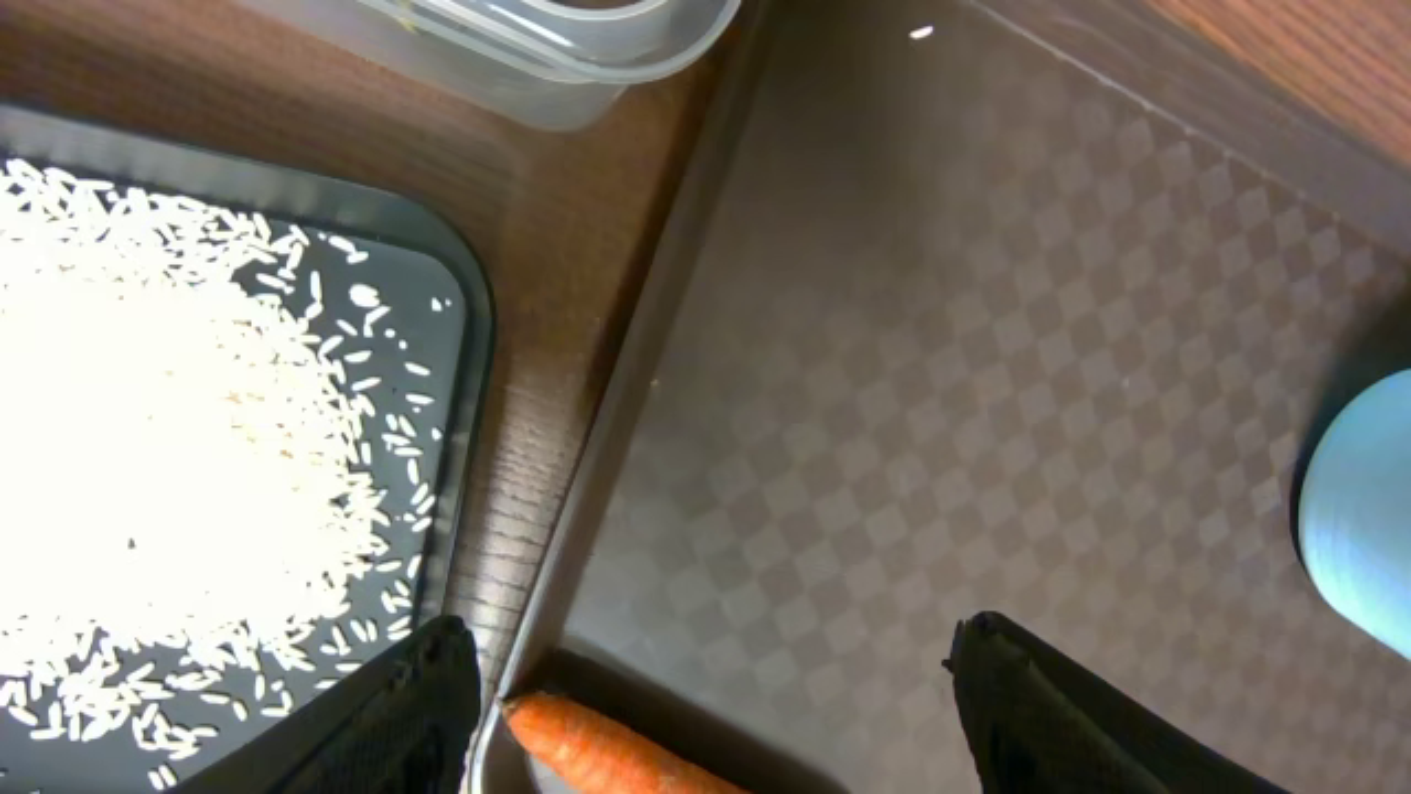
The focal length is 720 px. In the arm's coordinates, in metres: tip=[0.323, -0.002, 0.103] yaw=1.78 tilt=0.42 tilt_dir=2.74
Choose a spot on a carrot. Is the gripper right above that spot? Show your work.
Carrot: pixel (589, 748)
Where the gripper would land: (609, 472)
Offset right in the picture: about -0.008 m
Offset up in the picture: about -0.069 m
Picture right, in the arm's axes = (cos(yaw), sin(yaw)) = (cos(1.78), sin(1.78)) = (-0.208, 0.978)
Picture up, in the arm's axes = (-sin(yaw), cos(yaw)) = (-0.978, -0.208)
Move = offset right * picture right + offset up * picture up = -0.008 * (-0.208, 0.978) + (-0.069) * (-0.978, -0.208) = (0.069, 0.007) m
New position = tip + move = (0.323, -0.002) + (0.069, 0.007) = (0.392, 0.005) m
Distance to move = sqrt(0.069^2 + 0.007^2) = 0.069 m
Lined up (within 0.02 m)? 0.069 >= 0.02, so no
